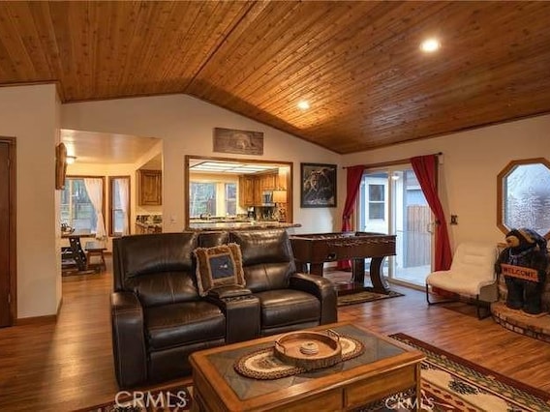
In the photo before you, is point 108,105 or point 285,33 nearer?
point 285,33

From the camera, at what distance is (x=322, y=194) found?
7154mm

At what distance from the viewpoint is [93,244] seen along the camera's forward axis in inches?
294

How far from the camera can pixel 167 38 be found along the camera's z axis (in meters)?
3.47

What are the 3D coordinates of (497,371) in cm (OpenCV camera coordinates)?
(179, 134, 286)

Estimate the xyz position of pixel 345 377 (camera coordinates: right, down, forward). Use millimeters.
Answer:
(356, 873, 1797)

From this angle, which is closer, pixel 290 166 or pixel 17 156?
pixel 17 156

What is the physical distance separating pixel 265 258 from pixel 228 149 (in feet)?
9.58

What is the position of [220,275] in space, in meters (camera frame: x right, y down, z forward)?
(-0.51, 0.64, 3.28)

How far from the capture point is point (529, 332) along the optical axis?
11.9 feet

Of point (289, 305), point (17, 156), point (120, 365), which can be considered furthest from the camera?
point (17, 156)

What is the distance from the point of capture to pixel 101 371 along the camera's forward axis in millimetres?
2871

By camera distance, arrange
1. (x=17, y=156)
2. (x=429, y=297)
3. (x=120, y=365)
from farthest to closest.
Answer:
(x=429, y=297) → (x=17, y=156) → (x=120, y=365)

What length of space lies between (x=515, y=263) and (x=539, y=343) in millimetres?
915

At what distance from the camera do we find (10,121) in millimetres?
3902

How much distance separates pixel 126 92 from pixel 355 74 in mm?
3248

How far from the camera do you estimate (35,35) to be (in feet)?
9.53

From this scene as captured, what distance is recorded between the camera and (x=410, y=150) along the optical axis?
5797 mm

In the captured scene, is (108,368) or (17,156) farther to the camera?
(17,156)

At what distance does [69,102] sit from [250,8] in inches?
130

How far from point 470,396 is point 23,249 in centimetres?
459

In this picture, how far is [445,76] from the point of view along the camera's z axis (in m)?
3.76

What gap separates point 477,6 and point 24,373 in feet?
15.0
